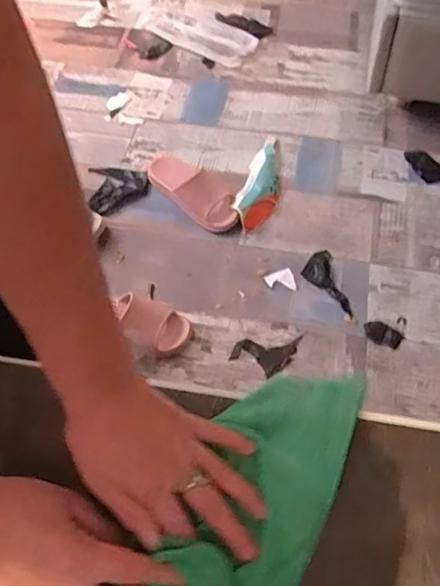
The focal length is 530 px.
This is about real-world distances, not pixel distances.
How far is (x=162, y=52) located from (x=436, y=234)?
2.907 feet

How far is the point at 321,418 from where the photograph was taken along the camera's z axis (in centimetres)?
43.6

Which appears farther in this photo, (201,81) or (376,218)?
(201,81)

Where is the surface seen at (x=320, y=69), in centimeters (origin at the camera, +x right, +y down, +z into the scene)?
(26.6, -58.9, 141.6)

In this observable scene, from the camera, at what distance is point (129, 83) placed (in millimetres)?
1447

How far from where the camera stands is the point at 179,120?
1.315 m

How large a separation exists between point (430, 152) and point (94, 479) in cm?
113.1

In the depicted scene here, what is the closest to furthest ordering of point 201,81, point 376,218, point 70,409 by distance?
point 70,409 → point 376,218 → point 201,81

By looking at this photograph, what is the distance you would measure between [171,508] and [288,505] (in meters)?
0.093

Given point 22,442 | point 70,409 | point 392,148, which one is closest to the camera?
point 70,409

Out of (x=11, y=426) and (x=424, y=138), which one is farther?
(x=424, y=138)

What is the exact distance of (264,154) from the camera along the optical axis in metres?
1.245

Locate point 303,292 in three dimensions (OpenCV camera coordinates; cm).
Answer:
(17.0, 0.0, 106.0)

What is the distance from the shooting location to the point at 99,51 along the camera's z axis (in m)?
1.518

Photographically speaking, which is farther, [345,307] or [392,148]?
[392,148]

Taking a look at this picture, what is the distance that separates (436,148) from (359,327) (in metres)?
0.513

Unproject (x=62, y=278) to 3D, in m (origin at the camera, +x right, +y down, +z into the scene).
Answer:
(-0.090, -0.008, 0.311)

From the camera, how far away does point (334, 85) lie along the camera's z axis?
1.378m

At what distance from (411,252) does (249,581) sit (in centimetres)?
85.2

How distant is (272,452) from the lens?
1.388 ft

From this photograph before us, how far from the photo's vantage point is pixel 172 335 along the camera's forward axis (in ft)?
3.311

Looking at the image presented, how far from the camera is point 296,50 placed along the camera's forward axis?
145.9cm

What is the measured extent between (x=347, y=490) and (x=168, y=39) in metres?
1.385
